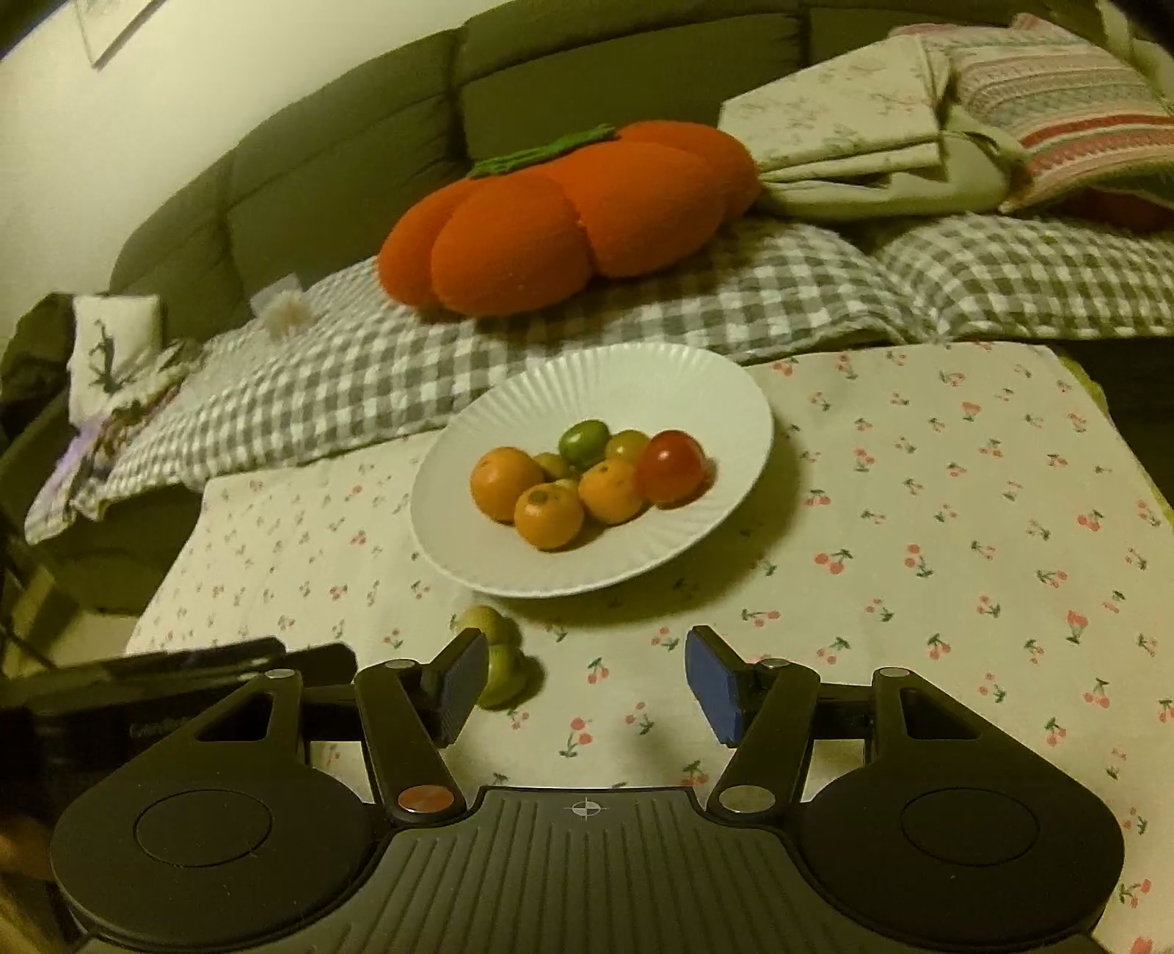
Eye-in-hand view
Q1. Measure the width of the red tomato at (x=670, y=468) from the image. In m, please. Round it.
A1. Something like 0.03 m.

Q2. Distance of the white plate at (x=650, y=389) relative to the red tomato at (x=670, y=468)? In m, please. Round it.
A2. Straight line: 0.10 m.

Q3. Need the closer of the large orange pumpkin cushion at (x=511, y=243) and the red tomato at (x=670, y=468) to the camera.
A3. The red tomato, by the look of it.

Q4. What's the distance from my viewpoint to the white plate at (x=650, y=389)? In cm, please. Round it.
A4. 35 cm.

